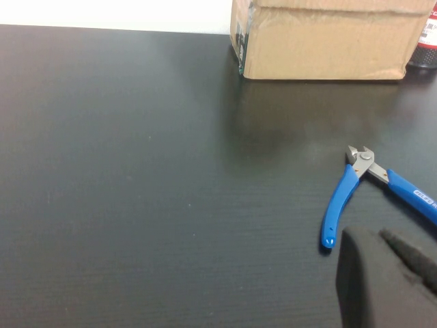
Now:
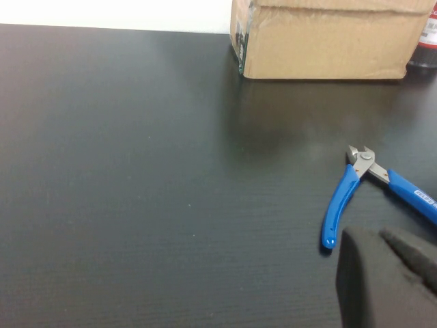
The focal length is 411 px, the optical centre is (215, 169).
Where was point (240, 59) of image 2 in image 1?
[240, 59]
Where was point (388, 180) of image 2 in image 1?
[388, 180]
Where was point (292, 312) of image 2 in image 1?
[292, 311]
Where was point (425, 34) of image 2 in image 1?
[425, 34]
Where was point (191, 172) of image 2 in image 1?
[191, 172]
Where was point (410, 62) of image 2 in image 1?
[410, 62]
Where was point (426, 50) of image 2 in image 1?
[425, 50]
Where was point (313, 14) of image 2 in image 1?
[312, 15]
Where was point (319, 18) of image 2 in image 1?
[319, 19]
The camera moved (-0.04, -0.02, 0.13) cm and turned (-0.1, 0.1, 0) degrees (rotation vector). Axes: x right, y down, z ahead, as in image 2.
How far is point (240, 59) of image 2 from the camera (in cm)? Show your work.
Same point in image 1: (240, 59)
Lens distortion: small
Corrected for the turn = (240, 59) rotated by (0.1, -0.1, 0) degrees = (239, 58)
Disparity in x = 239 - 240 = -1 px, too small to triangulate
Estimated depth ≈ 48.9 cm
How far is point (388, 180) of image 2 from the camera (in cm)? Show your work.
Same point in image 1: (388, 180)
Lens distortion: small
Corrected for the turn = (388, 180) rotated by (0.1, -0.1, 0) degrees = (387, 179)
Disparity in x = 387 - 388 = -1 px, too small to triangulate
Estimated depth ≈ 33.6 cm
